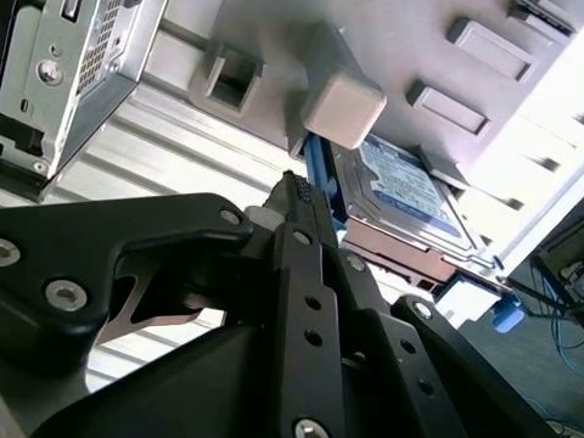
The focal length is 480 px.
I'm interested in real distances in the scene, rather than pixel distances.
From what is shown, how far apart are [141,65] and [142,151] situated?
69mm

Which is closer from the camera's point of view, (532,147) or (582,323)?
(532,147)

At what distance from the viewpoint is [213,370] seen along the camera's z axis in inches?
2.97

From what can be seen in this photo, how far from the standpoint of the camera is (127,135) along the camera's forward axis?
36.3 cm

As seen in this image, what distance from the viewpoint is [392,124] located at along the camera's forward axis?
1.172 ft

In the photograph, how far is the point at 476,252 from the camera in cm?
26.6

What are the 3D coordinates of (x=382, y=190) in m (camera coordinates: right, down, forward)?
(0.050, -0.016, 0.270)

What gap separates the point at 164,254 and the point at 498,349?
1.730 meters

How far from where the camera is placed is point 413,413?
0.077 meters

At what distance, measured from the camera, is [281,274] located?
99mm

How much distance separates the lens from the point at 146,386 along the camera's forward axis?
6.7 centimetres

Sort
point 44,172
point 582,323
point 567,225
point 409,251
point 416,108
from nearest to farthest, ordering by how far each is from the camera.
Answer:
point 44,172
point 409,251
point 416,108
point 582,323
point 567,225

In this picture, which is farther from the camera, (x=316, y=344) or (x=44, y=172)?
(x=44, y=172)

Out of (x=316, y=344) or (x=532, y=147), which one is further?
(x=532, y=147)

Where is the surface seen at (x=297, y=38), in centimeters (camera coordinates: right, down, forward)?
(0.3, -12.1, 32.8)

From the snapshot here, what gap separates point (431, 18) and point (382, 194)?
137mm

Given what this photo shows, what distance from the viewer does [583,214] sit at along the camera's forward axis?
1.324 meters

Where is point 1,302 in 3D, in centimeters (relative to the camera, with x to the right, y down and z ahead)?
(-4.1, 1.2, 6.5)

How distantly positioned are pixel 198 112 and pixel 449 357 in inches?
11.50

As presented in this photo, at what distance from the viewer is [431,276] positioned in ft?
0.807

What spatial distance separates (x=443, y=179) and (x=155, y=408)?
308mm

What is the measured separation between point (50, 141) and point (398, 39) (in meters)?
0.236

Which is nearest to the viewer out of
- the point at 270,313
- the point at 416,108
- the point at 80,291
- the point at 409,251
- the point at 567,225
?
the point at 80,291
